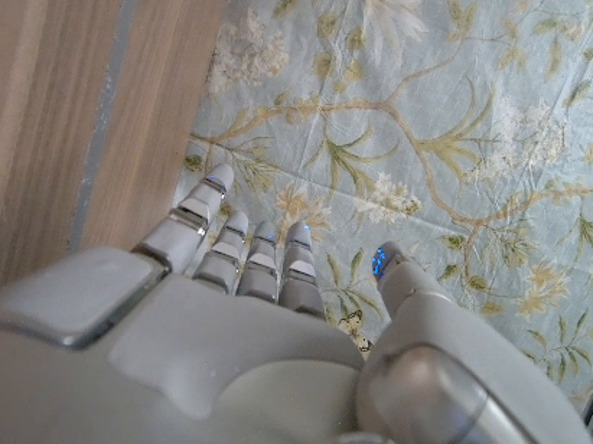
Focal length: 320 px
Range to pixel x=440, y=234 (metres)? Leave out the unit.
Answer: 0.525
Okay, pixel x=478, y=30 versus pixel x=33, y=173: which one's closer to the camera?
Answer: pixel x=33, y=173
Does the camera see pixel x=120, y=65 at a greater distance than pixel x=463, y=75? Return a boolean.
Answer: False
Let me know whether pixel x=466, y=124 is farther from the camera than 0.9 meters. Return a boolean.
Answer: False
